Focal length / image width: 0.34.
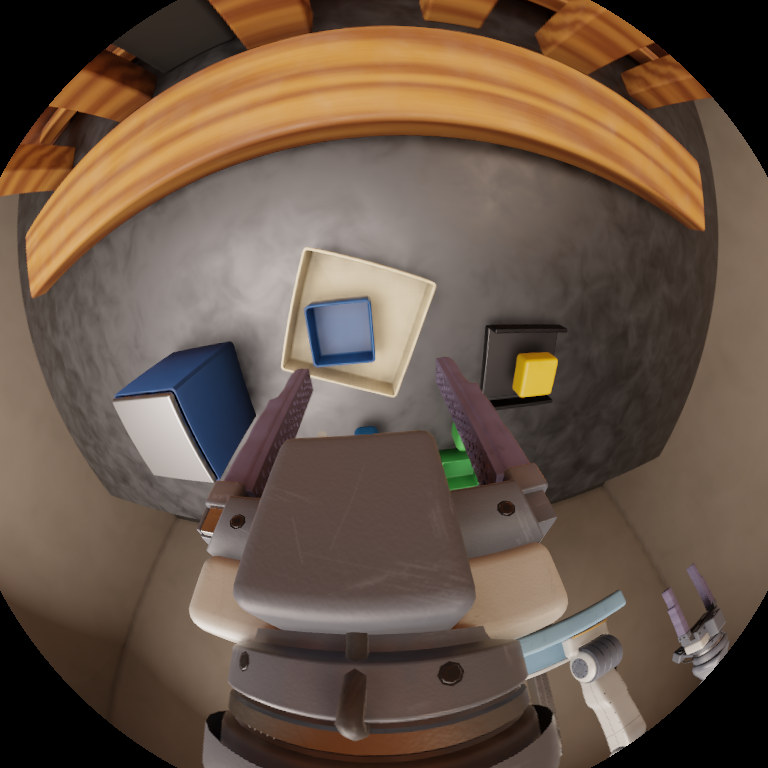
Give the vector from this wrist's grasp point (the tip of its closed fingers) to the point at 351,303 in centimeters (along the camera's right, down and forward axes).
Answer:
(-2.9, -8.3, 11.4)

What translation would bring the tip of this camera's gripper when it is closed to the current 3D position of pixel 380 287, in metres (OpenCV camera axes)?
(0.003, -0.101, 0.110)

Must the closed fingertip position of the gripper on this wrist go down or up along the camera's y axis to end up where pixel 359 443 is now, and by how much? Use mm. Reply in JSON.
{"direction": "down", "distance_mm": 17}

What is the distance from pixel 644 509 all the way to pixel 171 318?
2.842 m

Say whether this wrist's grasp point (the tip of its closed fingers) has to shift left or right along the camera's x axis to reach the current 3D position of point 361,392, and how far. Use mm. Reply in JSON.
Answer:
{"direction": "left", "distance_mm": 22}

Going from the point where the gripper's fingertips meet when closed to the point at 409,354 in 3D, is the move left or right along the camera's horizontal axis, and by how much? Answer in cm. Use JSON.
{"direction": "right", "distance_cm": 3.5}

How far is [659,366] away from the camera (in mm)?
345

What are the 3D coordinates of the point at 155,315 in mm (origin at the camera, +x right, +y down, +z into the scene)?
(-333, -100, 272)

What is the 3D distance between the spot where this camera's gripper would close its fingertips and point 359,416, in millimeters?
201

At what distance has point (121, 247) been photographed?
213 millimetres

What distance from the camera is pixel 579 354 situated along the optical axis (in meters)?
0.328

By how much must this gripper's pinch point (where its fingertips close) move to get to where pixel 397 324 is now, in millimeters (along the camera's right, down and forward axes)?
(23, -63, 131)

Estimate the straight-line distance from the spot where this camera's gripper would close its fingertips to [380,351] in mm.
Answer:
150

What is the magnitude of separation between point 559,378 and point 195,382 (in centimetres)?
48.1

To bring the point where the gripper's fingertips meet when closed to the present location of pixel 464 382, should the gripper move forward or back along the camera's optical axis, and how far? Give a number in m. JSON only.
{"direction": "back", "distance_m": 0.038}

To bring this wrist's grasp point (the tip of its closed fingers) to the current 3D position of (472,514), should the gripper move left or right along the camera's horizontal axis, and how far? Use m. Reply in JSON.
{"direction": "right", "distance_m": 0.028}

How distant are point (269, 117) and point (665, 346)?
753 millimetres

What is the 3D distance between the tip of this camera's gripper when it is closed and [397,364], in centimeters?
15.8

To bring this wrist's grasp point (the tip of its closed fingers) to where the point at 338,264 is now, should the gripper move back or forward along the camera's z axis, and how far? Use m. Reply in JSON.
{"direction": "forward", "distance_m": 0.096}

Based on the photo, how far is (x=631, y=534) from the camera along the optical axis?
125.3cm
